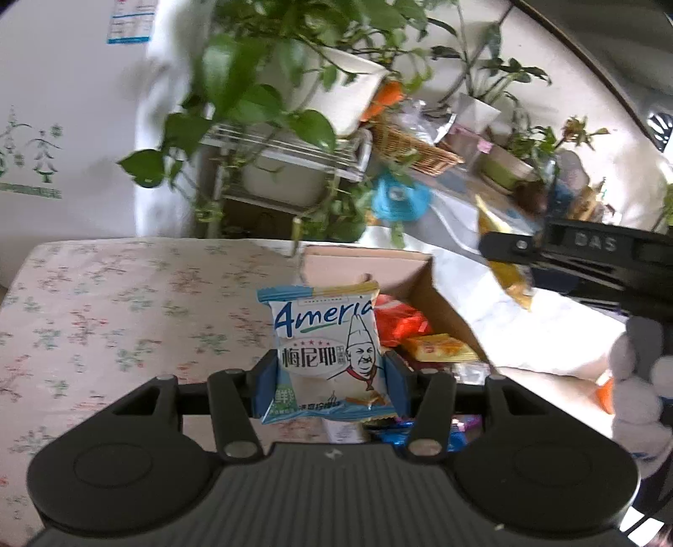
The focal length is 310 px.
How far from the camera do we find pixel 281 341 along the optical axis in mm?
134

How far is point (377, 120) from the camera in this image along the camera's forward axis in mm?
500

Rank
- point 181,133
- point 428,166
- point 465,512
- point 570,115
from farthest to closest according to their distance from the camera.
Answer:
1. point 570,115
2. point 428,166
3. point 181,133
4. point 465,512

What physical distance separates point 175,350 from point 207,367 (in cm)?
4.0

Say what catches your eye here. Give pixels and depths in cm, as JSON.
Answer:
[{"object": "floral table", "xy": [105, 316], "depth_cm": 28.3}, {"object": "open cardboard box", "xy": [421, 274], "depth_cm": 43.3}, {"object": "blue-and-white snack packet", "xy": [326, 354], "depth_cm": 13.3}]

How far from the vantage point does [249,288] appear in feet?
1.298

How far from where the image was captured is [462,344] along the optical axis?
12.20 inches

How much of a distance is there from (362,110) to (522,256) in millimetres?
365

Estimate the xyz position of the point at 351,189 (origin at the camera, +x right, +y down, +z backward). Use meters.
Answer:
(0.025, -0.125, -0.406)

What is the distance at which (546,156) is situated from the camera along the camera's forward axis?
63.7 centimetres

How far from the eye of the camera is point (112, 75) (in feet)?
0.779

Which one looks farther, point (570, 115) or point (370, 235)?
point (570, 115)

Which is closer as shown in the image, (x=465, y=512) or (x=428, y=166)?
(x=465, y=512)

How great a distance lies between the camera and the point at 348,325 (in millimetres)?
136

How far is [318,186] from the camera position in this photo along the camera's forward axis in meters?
0.662

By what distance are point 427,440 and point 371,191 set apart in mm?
393

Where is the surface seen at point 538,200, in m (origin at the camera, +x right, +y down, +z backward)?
(0.535, -0.214, -0.669)

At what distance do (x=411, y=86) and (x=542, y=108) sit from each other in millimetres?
534
